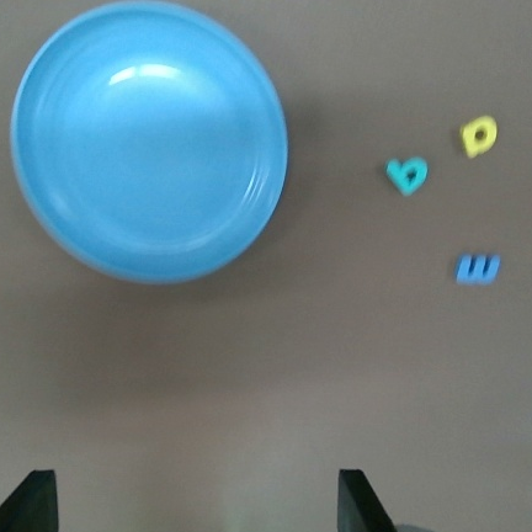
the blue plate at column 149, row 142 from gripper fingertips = 270mm
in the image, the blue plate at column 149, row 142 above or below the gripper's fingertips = above
